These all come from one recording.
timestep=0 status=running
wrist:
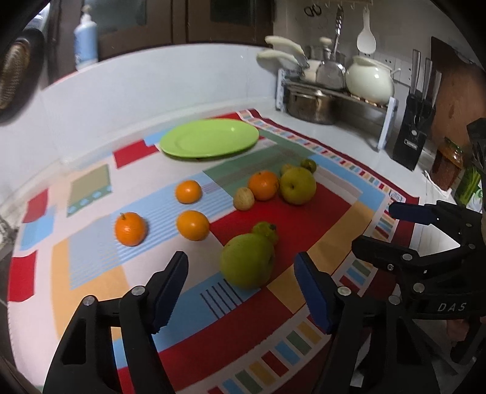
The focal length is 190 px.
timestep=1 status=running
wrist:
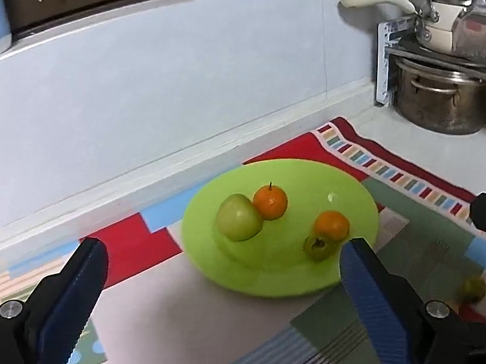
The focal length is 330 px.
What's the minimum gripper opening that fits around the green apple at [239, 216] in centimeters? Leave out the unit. 4.7
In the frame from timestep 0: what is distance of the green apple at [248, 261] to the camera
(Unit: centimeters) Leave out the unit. 13.8
